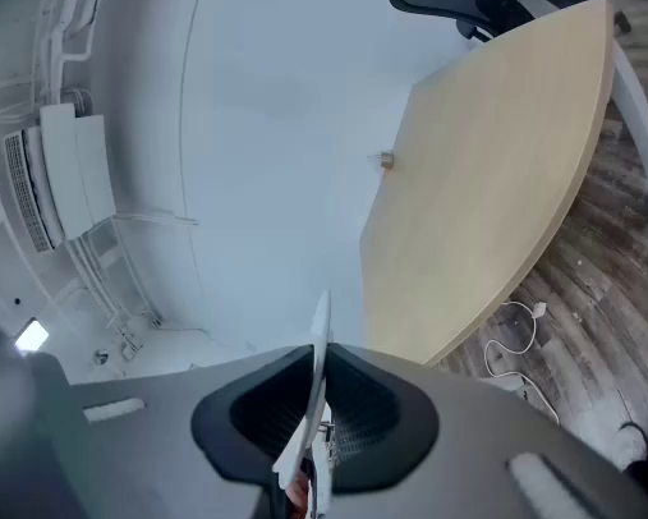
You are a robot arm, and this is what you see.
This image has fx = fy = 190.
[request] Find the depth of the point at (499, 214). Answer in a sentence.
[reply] The photo places the point at (499, 214) at a depth of 25.6 cm.
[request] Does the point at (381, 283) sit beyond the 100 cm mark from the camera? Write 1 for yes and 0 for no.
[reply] 0
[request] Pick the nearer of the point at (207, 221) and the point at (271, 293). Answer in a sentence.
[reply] Between the point at (207, 221) and the point at (271, 293), the one more in the foreground is the point at (207, 221).
